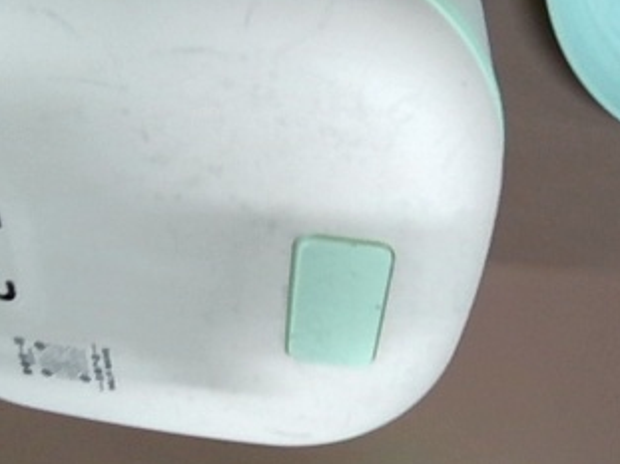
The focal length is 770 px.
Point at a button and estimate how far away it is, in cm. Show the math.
Location: (339, 301)
Endpoints: (290, 296), (383, 306)
Apparent size = √((383 - 290)² + (306 - 296)²) = 94 px
Physical size ≈ 2.5 cm
Distance = focal length · physical size / apparent size = 770 · 2.5 / 94 = 20.5 cm
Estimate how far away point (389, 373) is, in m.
0.225
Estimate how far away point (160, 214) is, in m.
0.192
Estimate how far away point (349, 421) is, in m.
0.241
